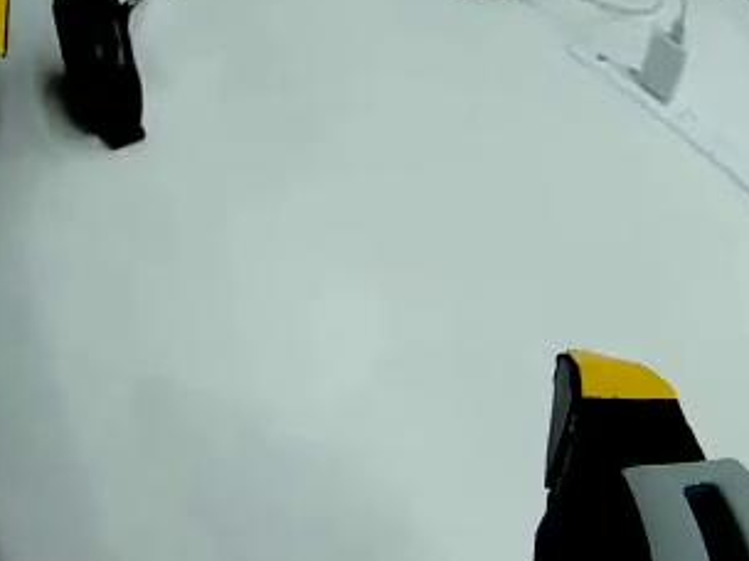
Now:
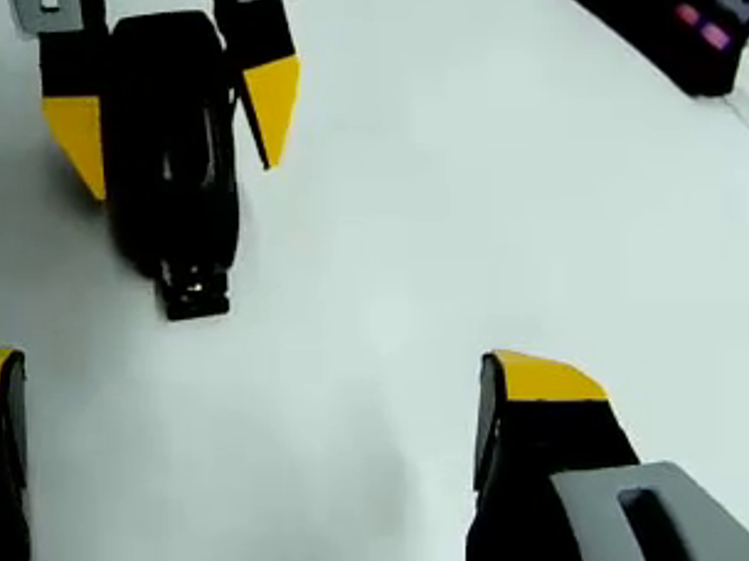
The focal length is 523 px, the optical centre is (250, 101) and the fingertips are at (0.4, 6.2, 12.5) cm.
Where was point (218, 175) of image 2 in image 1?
[125, 63]
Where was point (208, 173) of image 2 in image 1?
[120, 57]
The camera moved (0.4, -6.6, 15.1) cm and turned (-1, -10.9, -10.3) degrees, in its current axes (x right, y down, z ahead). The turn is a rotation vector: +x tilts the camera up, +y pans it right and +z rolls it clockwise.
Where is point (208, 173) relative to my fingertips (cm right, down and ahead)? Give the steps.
Same point in image 1: (120, 57)
Lens distortion: small
Without the rotation = (120, 57) rotated by (1, 10.9, 10.3) degrees = (232, 36)
Parallax in y = 36 - 173 = -137 px
Pixels from centre = 36 - 101 = -65 px
Depth = (focal length × move down - pixels from centre × move ahead) / parallax = (523 × (-6.6) - (-65) × 15.1) / (-137) = (-3451.8 - (-981.5)) / (-137) = -2470.3 / (-137) = 18.0 cm
Right of the camera = (x - centre x) × depth / focal length = (208 - 250) × 18.0 / 523 = -1.4 cm
Down from the camera = (y - centre y) × depth / focal length = (173 - 101) × 18.0 / 523 = 2.5 cm
From the fingertips = (right, down, depth) - fingertips = (-1.4, 2.5, 18.0) - (0.4, 6.2, 12.5) = (-1.8, -3.7, 5.5) cm
Between the fingers? no
